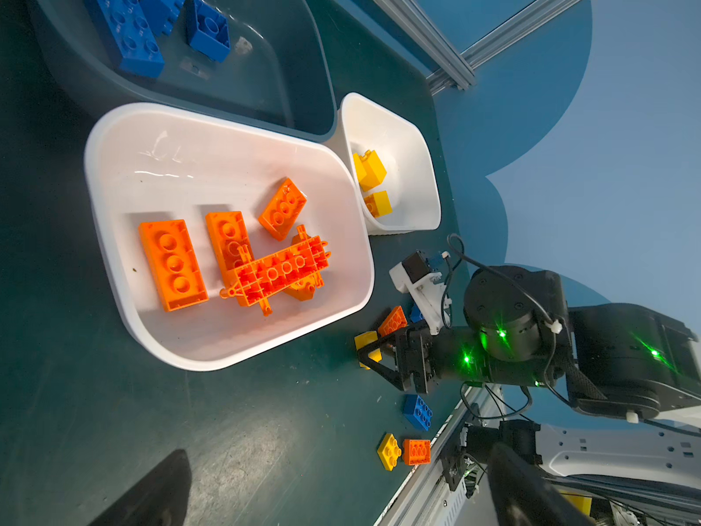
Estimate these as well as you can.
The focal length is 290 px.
1. In this picture, how far from the camera is pixel (499, 445)?
(1) 15.1 cm
(2) 8.6 cm
(3) 4.9 cm
2
2. How far away from the viewer does pixel (595, 116) sit?
(1) 65.7 cm
(2) 38.4 cm
1
3. Could you estimate how far pixel (352, 376) is from the camera?
(1) 37.3 cm
(2) 56.1 cm
1
4. Distance of pixel (335, 183) from the lens?
(1) 34.3 cm
(2) 360.4 cm
(3) 164.5 cm
(4) 75.1 cm
1
5. Which is nearest the camera out of pixel (238, 465) and pixel (239, 178)?
(1) pixel (238, 465)
(2) pixel (239, 178)
1
